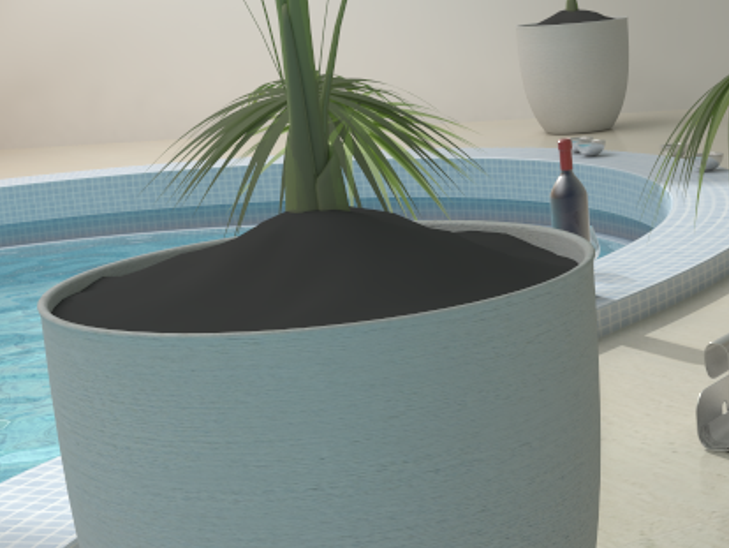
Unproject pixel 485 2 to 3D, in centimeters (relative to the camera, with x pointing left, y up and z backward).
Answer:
(-79, 178, -1013)

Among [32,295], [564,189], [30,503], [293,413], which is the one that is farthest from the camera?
[32,295]

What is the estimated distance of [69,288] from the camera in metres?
1.95

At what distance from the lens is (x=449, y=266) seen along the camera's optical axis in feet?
5.75

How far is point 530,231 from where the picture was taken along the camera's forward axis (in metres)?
2.04

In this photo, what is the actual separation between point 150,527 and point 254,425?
181mm

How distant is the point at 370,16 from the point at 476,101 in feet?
3.00

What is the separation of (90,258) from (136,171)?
76 cm

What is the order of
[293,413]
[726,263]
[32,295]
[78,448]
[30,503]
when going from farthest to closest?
[32,295] > [726,263] > [30,503] > [78,448] > [293,413]

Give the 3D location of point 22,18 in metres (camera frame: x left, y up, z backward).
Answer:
(2.45, 1.83, -11.18)

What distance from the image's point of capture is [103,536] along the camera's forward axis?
5.69ft

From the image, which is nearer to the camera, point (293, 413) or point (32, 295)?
point (293, 413)

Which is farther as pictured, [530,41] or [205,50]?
[205,50]

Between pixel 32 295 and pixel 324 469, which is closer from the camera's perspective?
pixel 324 469

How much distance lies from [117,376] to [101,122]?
9.72 m

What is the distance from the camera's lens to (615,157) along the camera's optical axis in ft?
23.5

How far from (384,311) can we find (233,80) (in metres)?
9.28

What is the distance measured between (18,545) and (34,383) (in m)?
2.66

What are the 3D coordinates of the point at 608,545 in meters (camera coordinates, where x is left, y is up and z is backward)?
(-0.42, -0.46, -2.67)

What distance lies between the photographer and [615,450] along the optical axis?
3.17 m

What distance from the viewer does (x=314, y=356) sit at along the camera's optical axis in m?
1.56

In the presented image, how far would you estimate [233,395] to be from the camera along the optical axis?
1583mm

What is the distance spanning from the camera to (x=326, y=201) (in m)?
1.85
